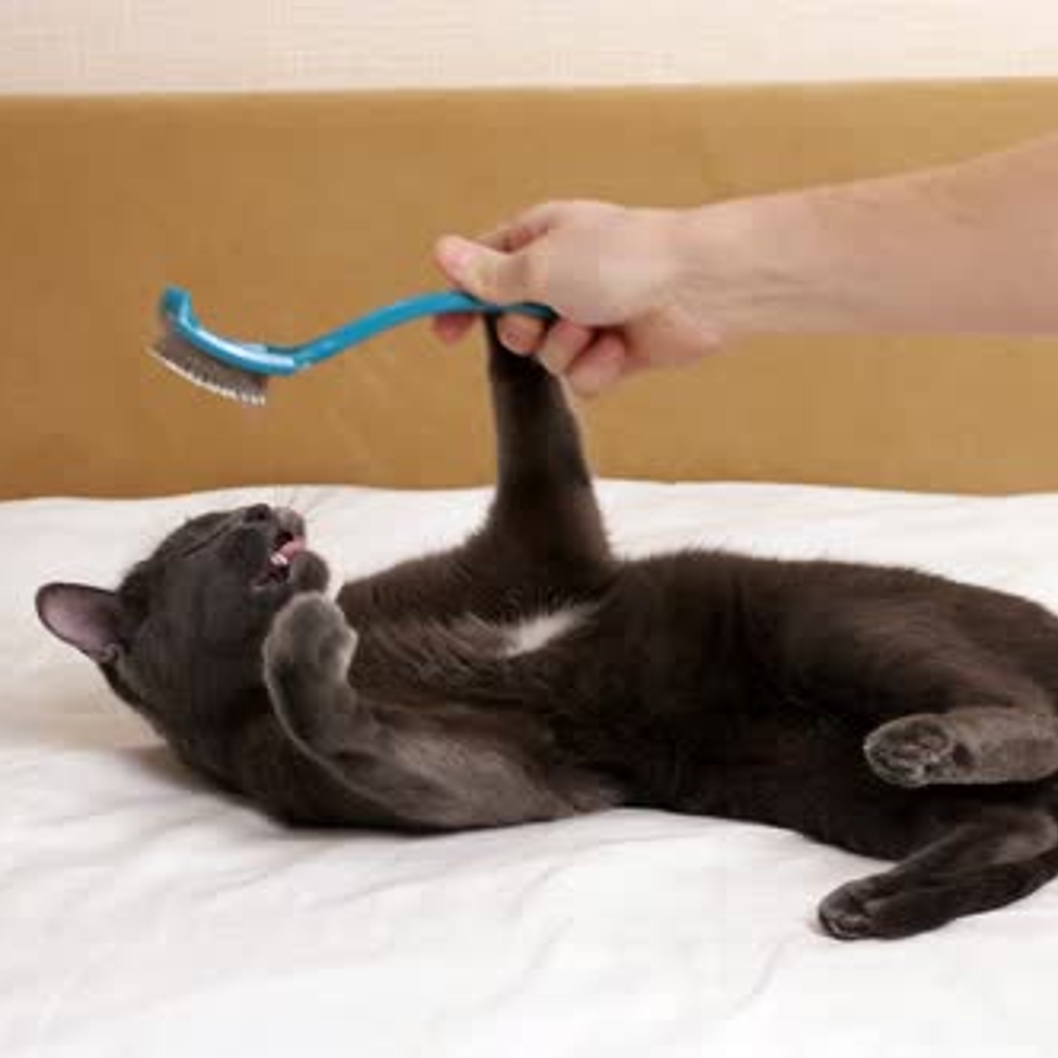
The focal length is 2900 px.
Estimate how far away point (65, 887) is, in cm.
102.5
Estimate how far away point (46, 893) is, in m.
1.02
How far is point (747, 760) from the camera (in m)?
1.16
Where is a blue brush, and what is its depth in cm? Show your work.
Location: (291, 358)
Edge pixels: (154, 355), (556, 313)
Apparent size = √((556 - 154)² + (355 - 313)²) = 404 px
True size ≈ 15.5 cm
Distance = focal length × true size / apparent size = 2900 × 15.5 / 404 = 111.3 cm
